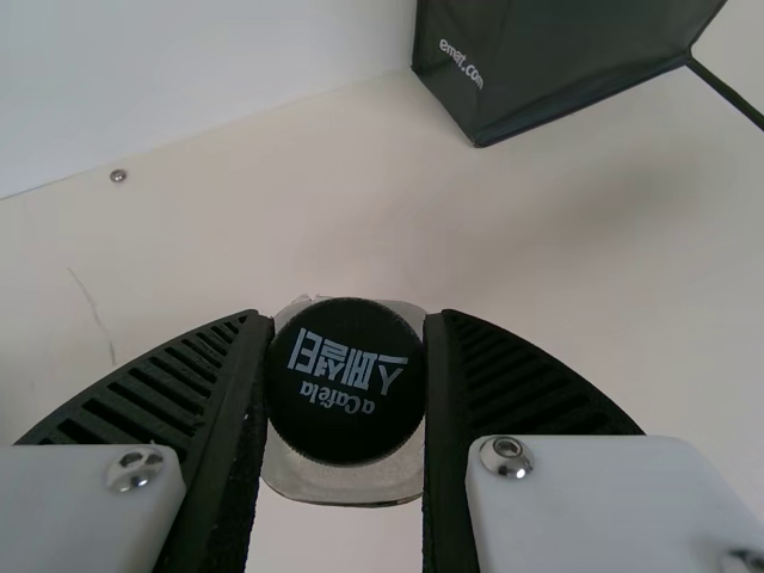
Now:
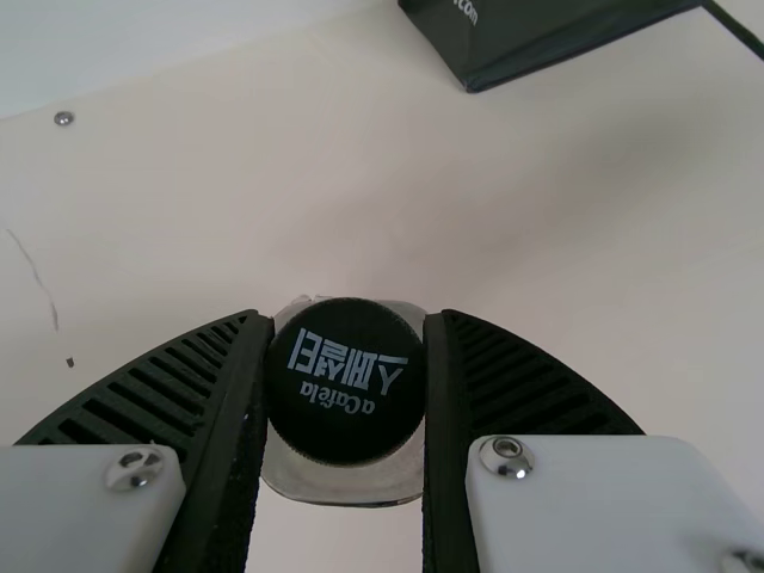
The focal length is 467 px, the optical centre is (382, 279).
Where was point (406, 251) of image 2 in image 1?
[422, 291]
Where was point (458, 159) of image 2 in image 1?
[468, 207]
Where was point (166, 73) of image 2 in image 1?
[206, 133]
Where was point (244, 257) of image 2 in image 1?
[276, 297]
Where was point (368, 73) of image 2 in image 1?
[385, 130]
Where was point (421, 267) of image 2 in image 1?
[436, 306]
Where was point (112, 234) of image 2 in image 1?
[160, 277]
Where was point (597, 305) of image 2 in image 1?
[597, 339]
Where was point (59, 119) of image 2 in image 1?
[114, 177]
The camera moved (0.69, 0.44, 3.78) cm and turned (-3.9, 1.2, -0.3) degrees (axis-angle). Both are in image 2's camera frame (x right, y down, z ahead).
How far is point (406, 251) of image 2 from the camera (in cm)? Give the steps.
In image 1: (422, 291)
Lens distortion: small
Corrected for the turn = (422, 291) rotated by (3.9, -1.2, 0.3) degrees = (412, 259)
Shift in y = 259 - 251 = 8 px, too small to triangulate
Depth ≈ 34.4 cm
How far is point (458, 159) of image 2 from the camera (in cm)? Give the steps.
In image 1: (468, 207)
Lens distortion: small
Corrected for the turn = (468, 207) rotated by (3.9, -1.2, 0.3) degrees = (459, 175)
Shift in y = 175 - 159 = 16 px
Pixels from centre = 175 - 279 = -104 px
Depth = (focal length × move down - pixels from centre × move ahead) / shift = (467 × 0.44 - (-104) × 3.78) / 16 = (205.48 - (-393.12)) / 16 = 598.6 / 16 = 37.4 cm
